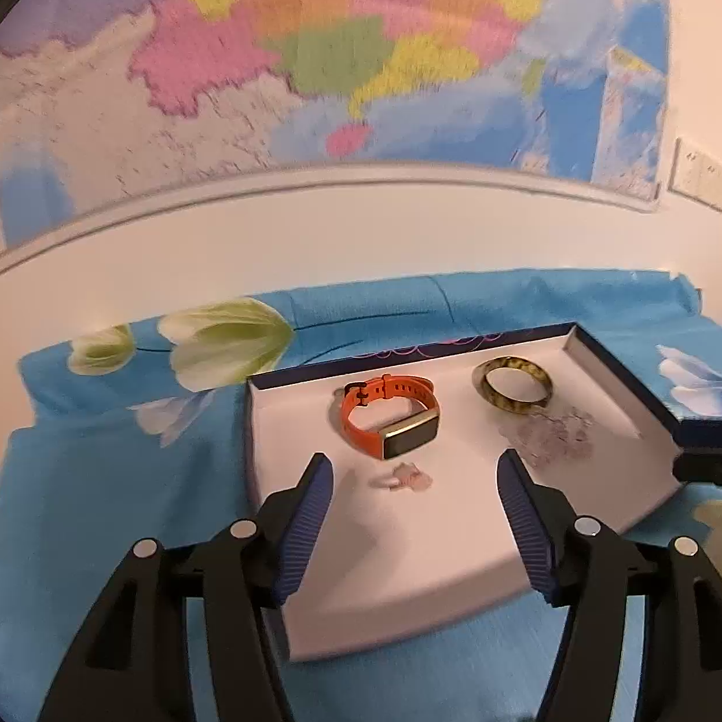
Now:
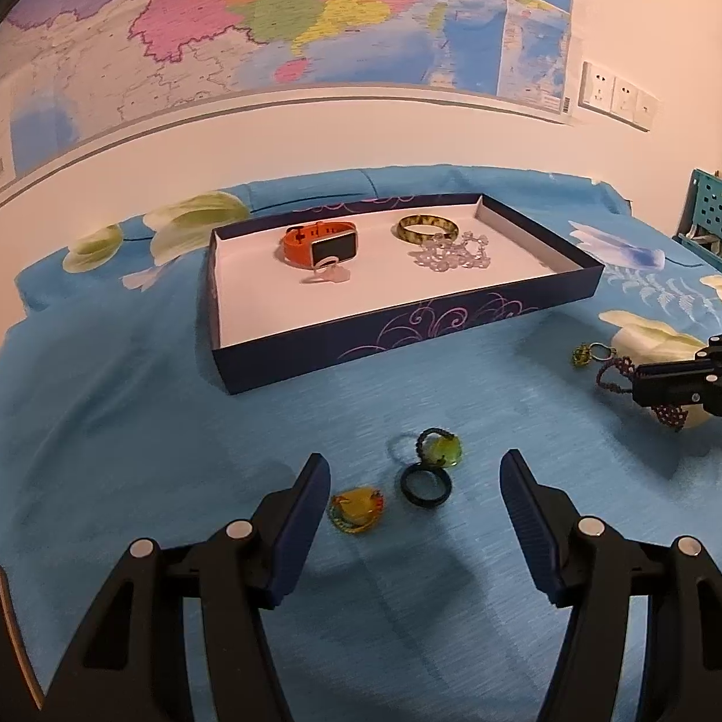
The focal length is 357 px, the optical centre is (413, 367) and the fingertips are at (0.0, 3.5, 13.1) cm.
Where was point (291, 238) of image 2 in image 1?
[352, 401]
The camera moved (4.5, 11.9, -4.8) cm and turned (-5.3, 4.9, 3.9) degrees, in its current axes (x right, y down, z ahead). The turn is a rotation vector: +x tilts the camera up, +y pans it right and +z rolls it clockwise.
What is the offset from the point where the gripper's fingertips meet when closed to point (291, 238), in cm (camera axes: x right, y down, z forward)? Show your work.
Same point in image 1: (352, 401)
Lens distortion: too large to triangulate
Depth ≈ 28.7 cm
Right of the camera ≈ -10.7 cm
Down from the camera ≈ -11.4 cm
From the fingertips = (right, down, depth) − fingertips = (-10.7, -11.4, 28.7) − (0.0, 3.5, 13.1) = (-10.7, -14.9, 15.6) cm
Between the fingers? no
